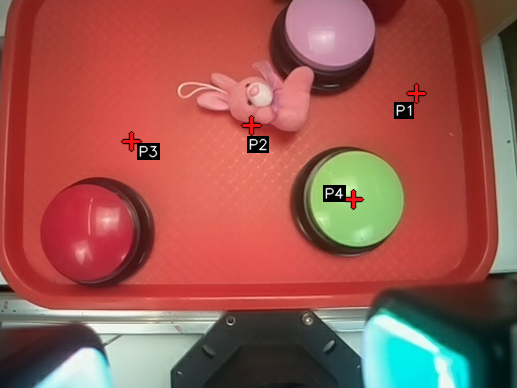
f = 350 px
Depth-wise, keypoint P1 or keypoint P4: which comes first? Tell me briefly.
Keypoint P4 is nearer the lens.

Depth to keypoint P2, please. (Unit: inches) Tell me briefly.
I'd estimate 11.5 inches.

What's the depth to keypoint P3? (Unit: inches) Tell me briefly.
Approximately 11.2 inches.

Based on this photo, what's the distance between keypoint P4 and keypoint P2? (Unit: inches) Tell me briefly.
4.1 inches or so.

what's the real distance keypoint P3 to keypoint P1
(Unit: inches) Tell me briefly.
I get 9.7 inches.

